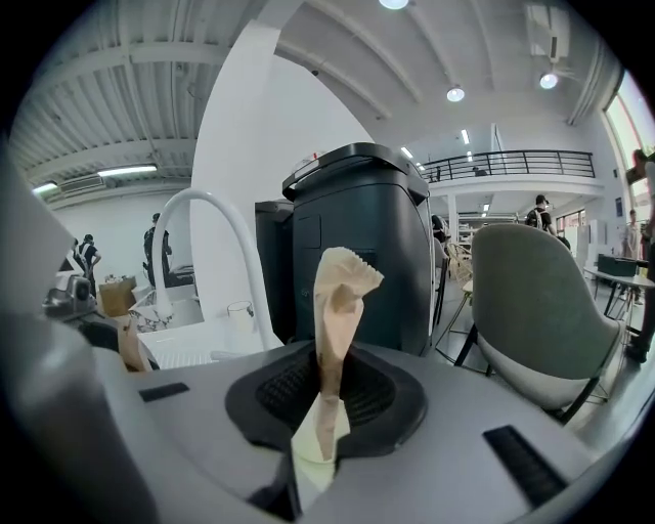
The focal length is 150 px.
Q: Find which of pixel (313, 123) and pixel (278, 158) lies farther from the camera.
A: Pixel (313, 123).
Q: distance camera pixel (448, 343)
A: Around 36.5 inches.
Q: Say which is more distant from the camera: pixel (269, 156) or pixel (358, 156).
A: Pixel (269, 156).
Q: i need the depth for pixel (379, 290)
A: Around 16.7 inches.
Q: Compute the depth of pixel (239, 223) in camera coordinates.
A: Around 5.3 inches.
